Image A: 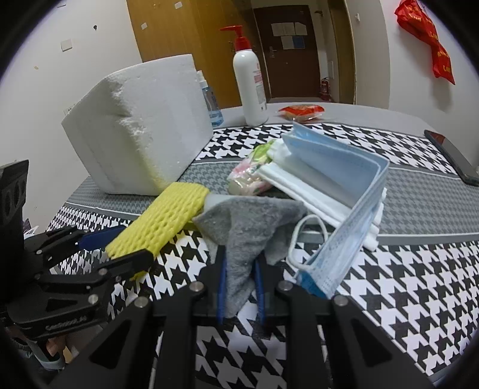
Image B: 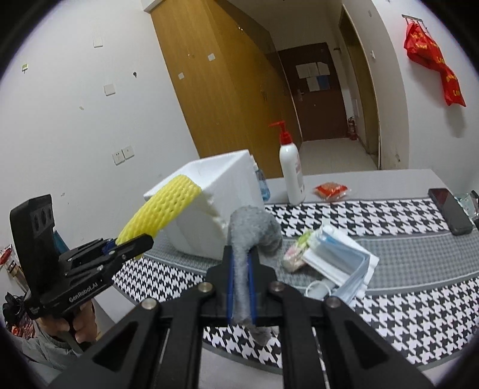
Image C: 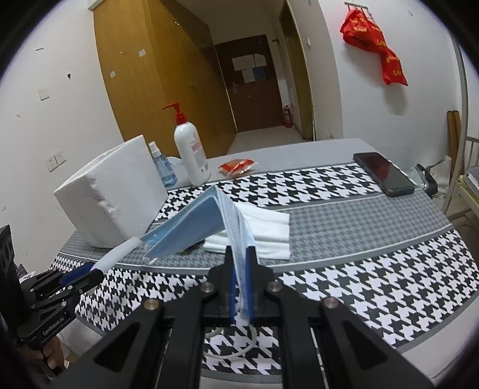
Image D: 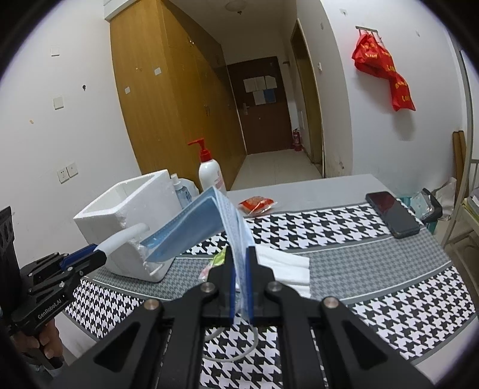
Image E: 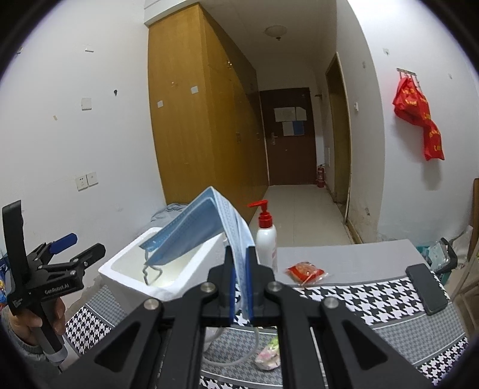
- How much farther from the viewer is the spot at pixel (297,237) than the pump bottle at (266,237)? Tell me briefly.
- Roughly 1545mm.
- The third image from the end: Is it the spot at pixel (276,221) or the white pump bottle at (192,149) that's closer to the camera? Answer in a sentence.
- The spot at pixel (276,221) is in front.
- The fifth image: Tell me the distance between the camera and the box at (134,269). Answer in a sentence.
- I'd say 301mm.
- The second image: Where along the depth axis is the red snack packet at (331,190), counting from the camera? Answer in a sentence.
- I'd say 395mm.
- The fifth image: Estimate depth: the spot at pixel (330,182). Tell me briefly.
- 2909mm or so.
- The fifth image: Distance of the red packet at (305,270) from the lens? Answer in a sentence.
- It's 382mm away.
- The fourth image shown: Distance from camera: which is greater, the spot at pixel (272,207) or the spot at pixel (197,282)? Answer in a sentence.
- The spot at pixel (272,207) sits farther back.
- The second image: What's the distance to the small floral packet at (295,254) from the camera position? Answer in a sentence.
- It's roughly 270mm from the lens.
